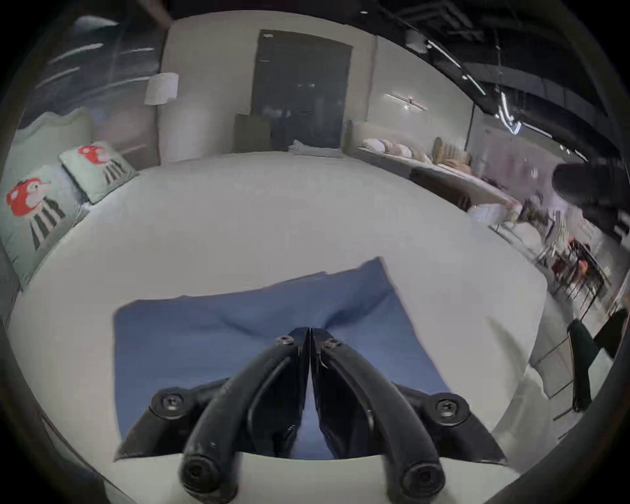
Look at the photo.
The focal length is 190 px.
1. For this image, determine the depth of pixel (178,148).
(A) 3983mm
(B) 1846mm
(B) 1846mm
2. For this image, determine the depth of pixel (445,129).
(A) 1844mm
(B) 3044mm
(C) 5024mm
(B) 3044mm
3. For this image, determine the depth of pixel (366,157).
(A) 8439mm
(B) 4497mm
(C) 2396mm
(C) 2396mm
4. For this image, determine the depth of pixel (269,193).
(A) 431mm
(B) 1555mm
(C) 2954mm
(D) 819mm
(A) 431mm
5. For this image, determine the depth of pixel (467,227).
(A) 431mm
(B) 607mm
(A) 431mm
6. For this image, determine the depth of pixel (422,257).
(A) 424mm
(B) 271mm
(B) 271mm
